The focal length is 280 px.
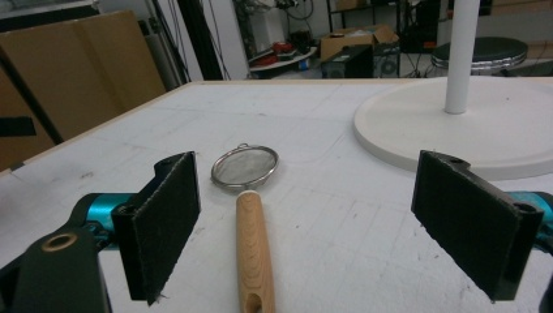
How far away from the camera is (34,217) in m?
0.311

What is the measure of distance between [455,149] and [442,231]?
0.176 metres

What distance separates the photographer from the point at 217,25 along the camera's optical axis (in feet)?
7.657

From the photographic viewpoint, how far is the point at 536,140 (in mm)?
216

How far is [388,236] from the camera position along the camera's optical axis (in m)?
0.186

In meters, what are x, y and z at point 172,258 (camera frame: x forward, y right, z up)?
(0.078, -0.029, -0.028)

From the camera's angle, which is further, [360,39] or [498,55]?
[360,39]

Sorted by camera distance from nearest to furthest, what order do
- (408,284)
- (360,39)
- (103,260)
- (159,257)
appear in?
(159,257)
(408,284)
(103,260)
(360,39)

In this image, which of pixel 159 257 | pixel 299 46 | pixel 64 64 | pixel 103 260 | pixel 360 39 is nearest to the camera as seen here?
pixel 159 257

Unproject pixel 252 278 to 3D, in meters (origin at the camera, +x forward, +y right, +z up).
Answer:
(0.168, -0.014, -0.073)

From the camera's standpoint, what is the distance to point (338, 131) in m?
0.332

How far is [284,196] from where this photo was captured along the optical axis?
0.815 feet

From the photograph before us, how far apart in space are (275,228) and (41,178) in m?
0.386

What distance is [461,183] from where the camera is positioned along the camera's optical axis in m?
0.077

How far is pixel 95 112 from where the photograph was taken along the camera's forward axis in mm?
1793

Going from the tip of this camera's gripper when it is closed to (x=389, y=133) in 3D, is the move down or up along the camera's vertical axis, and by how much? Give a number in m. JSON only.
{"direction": "up", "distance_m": 0.031}

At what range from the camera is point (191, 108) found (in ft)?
1.719

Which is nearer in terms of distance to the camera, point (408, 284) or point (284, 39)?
point (408, 284)

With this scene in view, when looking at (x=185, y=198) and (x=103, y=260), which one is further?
(x=103, y=260)

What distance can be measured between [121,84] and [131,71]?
110mm

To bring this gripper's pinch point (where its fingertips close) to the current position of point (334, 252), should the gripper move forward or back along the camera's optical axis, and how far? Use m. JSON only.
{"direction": "forward", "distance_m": 0.071}

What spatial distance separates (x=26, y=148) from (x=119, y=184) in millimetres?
1769

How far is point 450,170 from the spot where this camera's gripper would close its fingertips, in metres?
0.052

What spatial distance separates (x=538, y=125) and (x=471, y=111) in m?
0.054

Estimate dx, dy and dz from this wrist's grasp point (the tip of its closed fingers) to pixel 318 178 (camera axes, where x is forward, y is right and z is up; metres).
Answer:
(0.149, 0.031, -0.011)

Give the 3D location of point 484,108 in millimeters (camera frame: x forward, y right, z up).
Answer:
(276, 206, 47)

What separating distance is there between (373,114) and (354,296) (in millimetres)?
217
